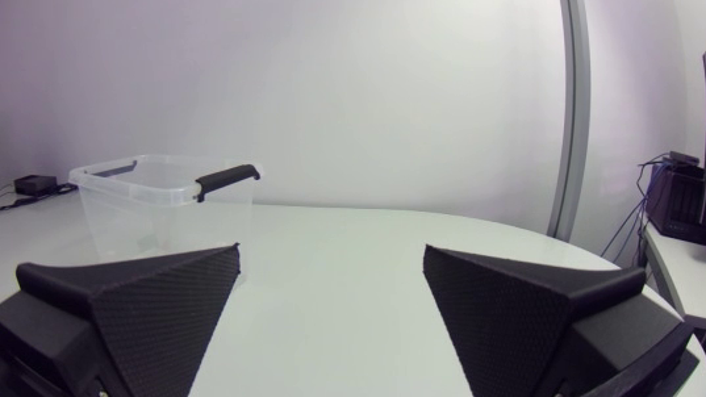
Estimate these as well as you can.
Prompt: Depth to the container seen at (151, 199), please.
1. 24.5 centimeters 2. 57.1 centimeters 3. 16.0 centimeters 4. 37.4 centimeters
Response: 1. 24.5 centimeters

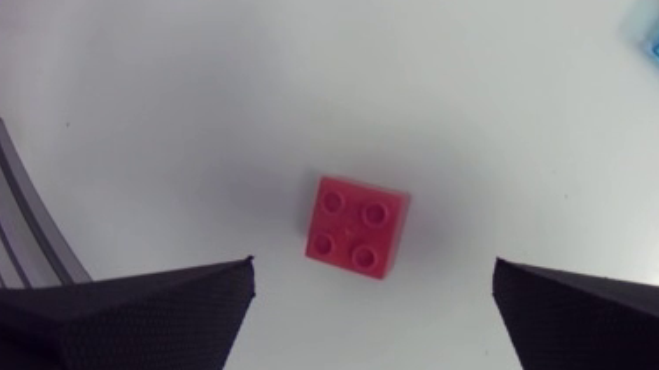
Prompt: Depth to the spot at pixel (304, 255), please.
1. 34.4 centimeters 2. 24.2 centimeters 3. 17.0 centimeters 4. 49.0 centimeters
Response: 3. 17.0 centimeters

